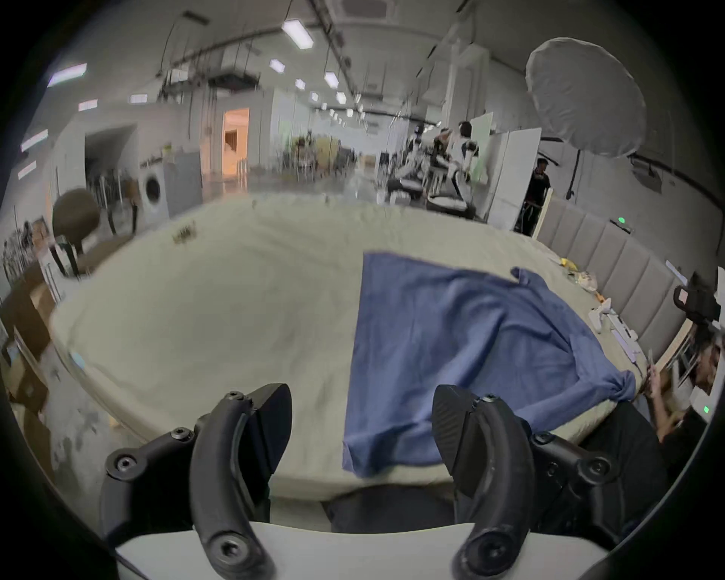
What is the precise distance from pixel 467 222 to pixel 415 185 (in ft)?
10.38

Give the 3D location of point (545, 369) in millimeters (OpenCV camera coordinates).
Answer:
(321, 138, 271)

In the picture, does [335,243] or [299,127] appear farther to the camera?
[299,127]

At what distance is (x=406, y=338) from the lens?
291 millimetres

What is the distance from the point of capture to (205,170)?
200.10 inches

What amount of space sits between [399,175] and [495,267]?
3.89 meters

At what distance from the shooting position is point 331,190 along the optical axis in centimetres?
402.2

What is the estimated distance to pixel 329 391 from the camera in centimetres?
21.4

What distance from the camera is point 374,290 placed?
379mm

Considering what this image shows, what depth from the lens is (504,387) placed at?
0.791 feet

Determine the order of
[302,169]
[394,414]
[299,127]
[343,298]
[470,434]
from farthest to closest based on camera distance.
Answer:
[299,127], [302,169], [343,298], [394,414], [470,434]

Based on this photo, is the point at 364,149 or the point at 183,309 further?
the point at 364,149

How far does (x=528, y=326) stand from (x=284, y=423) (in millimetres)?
455

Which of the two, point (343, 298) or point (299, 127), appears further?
point (299, 127)

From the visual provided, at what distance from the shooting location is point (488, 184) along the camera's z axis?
3.23m

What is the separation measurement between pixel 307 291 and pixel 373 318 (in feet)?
0.40

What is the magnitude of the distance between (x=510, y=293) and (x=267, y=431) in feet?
1.82

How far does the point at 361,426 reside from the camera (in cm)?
18.5

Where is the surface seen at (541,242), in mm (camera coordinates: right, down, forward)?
(1185, -322, 1082)

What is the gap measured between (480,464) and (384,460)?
14.4 cm

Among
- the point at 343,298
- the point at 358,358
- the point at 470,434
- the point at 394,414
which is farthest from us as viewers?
the point at 343,298

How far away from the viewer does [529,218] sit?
330.3 centimetres

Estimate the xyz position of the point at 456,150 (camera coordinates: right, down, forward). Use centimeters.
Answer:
(131.4, -197.2, 241.4)
